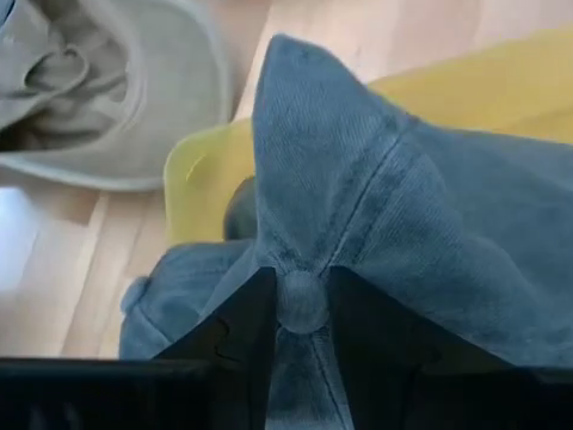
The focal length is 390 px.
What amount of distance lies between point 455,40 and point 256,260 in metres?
0.223

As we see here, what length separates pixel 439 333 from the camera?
69 mm

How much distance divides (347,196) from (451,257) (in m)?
0.030

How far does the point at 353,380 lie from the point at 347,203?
0.044 meters

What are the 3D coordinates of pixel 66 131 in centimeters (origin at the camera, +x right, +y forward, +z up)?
(-18.1, 30.3, 6.8)

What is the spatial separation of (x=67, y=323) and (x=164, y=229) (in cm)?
9.9

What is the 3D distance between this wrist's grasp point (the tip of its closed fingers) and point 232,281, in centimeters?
1.9

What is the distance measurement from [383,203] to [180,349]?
0.062 meters

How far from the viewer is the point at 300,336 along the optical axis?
9.6 cm

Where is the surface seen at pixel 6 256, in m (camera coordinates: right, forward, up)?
(-0.229, 0.296, -0.034)

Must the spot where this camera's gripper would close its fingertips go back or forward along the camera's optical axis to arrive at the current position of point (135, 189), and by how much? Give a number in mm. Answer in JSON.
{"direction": "forward", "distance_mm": 123}

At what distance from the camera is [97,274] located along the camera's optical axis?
272mm

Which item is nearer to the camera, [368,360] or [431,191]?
[368,360]

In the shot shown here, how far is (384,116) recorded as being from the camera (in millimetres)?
104

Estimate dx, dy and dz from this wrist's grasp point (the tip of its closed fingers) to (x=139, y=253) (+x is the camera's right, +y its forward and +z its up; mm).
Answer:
(-107, 158, -7)

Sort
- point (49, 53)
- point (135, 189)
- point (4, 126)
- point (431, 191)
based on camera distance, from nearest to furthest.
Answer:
point (431, 191) → point (135, 189) → point (4, 126) → point (49, 53)

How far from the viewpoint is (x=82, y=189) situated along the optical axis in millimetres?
294

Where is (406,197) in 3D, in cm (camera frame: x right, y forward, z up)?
(3.0, 9.9, 0.4)

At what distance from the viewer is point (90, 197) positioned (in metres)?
0.290

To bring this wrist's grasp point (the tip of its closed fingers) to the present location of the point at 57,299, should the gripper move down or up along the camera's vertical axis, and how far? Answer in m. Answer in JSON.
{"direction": "down", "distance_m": 0.043}

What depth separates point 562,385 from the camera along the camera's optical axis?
36 millimetres

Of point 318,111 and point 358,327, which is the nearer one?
point 358,327

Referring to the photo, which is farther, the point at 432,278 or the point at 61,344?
the point at 61,344

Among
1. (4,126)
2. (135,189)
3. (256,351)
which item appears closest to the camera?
(256,351)

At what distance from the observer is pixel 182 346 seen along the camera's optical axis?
6.1 centimetres

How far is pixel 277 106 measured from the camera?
10.4 cm

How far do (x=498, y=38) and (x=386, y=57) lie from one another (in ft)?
0.216
